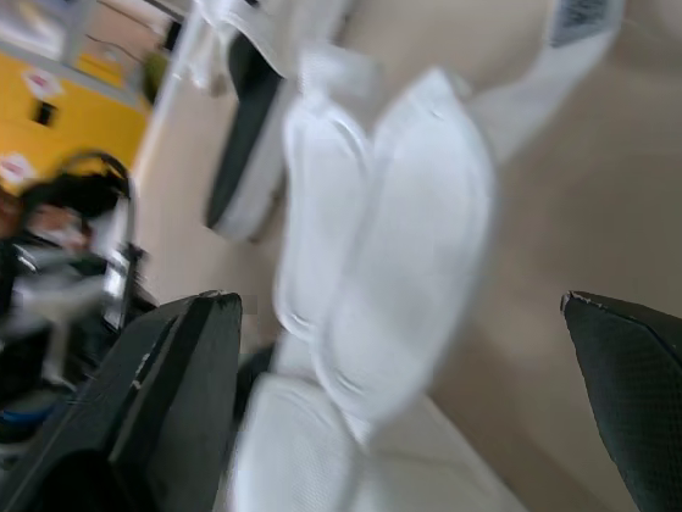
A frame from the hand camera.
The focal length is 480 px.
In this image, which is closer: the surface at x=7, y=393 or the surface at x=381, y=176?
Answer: The surface at x=381, y=176.
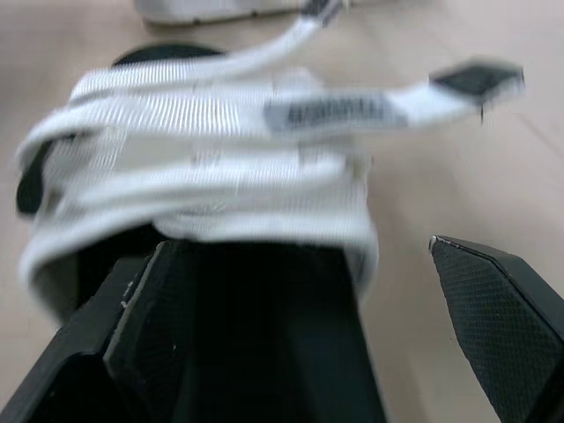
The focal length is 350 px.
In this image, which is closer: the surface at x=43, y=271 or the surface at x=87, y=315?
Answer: The surface at x=87, y=315.
